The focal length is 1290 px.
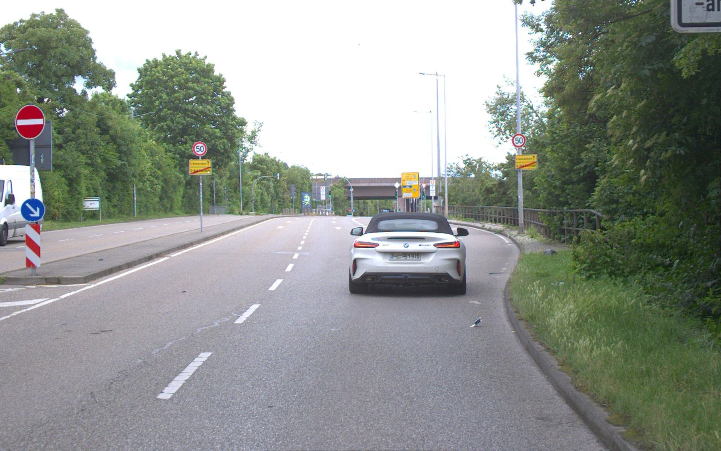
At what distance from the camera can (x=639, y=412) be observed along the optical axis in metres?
7.82

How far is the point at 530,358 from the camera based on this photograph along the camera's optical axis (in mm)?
11889

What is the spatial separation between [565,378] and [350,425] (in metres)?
2.34

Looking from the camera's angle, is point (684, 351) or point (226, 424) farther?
point (684, 351)

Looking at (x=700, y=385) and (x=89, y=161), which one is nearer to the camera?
(x=700, y=385)

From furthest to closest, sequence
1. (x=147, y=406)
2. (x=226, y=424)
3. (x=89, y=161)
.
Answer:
(x=89, y=161) > (x=147, y=406) > (x=226, y=424)

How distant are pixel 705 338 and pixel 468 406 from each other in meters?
3.56

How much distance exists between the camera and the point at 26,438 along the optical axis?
8.00 meters

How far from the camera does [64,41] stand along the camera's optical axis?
78227 mm

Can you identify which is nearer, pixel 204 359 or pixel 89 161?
pixel 204 359

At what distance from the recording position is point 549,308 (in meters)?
14.5

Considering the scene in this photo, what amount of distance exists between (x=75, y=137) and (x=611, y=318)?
62527 millimetres

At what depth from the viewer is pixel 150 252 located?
28.7 m

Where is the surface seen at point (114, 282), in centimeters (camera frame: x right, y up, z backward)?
(-381, -96, -2013)

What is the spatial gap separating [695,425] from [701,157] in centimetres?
811

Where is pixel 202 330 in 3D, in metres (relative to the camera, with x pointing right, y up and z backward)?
(-1.66, -1.17, -13.78)

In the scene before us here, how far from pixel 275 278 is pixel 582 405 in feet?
42.1

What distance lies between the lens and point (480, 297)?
1812 cm

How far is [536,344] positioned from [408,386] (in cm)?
302

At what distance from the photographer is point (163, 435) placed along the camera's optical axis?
26.6 ft

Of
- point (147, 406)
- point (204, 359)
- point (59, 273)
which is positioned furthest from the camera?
point (59, 273)

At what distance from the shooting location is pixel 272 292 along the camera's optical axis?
60.6 feet

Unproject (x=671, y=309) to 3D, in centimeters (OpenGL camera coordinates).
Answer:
(379, -106, -1554)
